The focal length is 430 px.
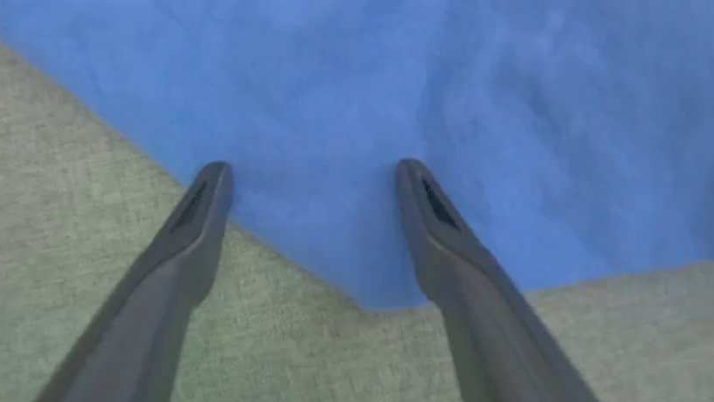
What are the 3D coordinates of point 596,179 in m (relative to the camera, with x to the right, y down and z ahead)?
(0.063, -0.006, 0.120)

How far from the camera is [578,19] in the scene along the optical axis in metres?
0.118

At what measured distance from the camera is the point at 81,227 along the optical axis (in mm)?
101

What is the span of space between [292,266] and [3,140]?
0.083 metres

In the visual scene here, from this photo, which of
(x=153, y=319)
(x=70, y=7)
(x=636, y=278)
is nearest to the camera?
(x=153, y=319)

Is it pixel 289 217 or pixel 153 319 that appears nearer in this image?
pixel 153 319

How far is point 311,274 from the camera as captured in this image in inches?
4.30

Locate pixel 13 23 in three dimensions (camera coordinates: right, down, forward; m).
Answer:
(-0.090, -0.046, 0.094)

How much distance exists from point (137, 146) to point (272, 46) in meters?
0.044

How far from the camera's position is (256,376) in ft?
0.350

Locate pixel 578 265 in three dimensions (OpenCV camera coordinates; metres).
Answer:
(0.057, 0.016, 0.120)

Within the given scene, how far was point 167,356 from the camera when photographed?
7.0 centimetres

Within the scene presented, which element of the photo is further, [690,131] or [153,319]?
[690,131]

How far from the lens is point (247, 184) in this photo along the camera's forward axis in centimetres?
10.8

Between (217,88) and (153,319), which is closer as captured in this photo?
(153,319)

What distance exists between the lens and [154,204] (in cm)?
10.4

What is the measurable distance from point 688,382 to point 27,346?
166 millimetres

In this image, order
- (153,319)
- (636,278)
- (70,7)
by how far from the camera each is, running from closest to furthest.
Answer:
(153,319) → (70,7) → (636,278)

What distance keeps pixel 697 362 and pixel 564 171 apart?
0.189 ft

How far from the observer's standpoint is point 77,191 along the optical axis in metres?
0.100

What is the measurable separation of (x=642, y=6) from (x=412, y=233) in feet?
0.308

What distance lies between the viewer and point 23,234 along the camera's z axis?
9.9 cm

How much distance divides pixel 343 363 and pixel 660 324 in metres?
0.081
